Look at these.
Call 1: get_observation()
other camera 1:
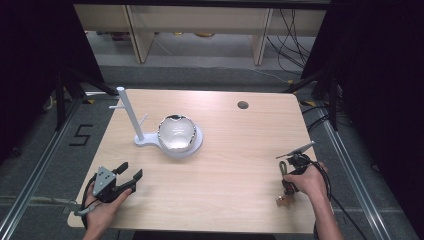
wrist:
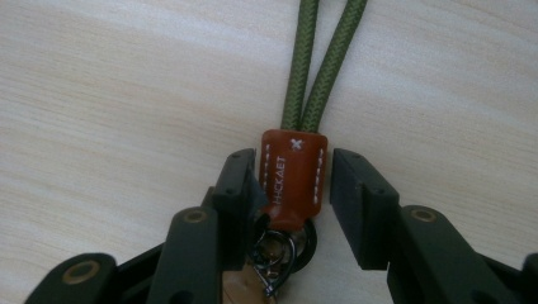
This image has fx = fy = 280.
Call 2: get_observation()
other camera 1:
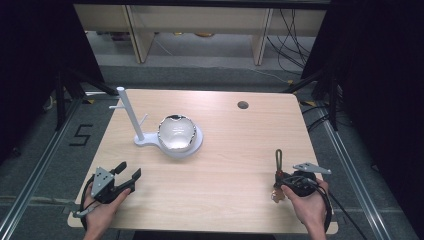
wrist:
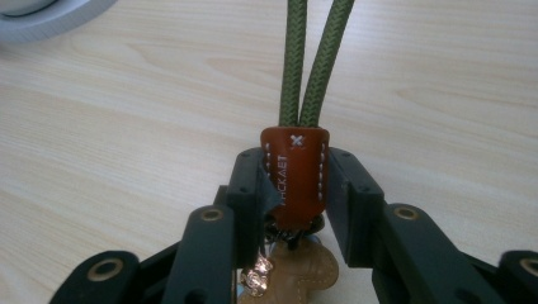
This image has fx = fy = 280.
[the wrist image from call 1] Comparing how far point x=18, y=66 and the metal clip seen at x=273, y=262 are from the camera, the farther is point x=18, y=66.
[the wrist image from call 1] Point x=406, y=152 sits 116 millimeters from the camera.
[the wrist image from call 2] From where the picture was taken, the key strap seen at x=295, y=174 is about 89 millimeters away.
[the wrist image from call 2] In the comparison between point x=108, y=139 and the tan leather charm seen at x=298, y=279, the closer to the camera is the tan leather charm seen at x=298, y=279.
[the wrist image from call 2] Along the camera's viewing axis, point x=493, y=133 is 165 millimeters out.
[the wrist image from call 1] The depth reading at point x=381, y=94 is 114 millimeters.
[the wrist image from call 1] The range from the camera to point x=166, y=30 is 117 millimeters.
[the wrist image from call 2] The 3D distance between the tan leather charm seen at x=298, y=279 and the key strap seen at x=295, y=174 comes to 36 millimeters.
